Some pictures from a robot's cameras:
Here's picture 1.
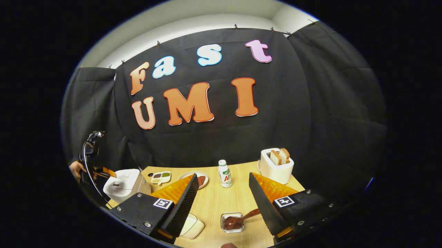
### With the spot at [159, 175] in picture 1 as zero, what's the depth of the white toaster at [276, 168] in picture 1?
-26.9 centimetres, approximately.

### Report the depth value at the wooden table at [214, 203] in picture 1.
I'd say 40.1 centimetres.

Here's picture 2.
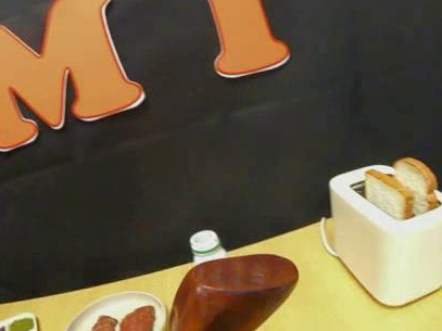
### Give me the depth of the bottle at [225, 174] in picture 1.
Approximately 48.9 centimetres.

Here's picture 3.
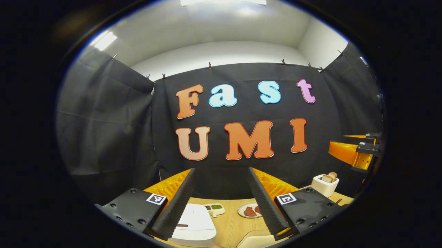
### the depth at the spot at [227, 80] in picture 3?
Roughly 92.3 centimetres.

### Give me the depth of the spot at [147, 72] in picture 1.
About 66.3 centimetres.

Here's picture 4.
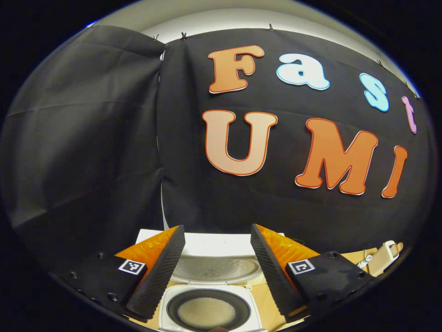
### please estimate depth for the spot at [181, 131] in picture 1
I'd estimate 78.3 centimetres.

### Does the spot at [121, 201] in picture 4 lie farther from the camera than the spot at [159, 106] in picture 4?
no

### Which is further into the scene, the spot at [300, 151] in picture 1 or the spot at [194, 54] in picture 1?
It's the spot at [300, 151] in picture 1.

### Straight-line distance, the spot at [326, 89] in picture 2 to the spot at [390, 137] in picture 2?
It comes to 21.1 centimetres.

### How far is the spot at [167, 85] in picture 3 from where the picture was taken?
Roughly 109.3 centimetres.

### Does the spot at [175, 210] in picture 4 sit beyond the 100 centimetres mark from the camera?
no

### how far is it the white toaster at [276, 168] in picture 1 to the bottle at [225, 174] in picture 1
I'd say 24.1 centimetres.

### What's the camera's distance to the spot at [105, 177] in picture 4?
It's 48.4 centimetres away.

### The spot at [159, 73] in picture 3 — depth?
Looks like 125.9 centimetres.

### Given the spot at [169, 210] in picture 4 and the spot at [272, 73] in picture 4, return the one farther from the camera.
The spot at [169, 210] in picture 4 is the more distant one.

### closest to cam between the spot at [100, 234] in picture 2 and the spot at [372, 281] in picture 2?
The spot at [372, 281] in picture 2 is closer to the camera.

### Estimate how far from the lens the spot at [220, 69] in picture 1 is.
Close to 68.2 centimetres.

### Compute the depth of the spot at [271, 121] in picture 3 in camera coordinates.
Depth: 75.9 centimetres.

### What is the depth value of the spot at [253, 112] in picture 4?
Somewhere near 56.4 centimetres.

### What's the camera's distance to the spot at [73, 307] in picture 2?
I'd say 63.8 centimetres.

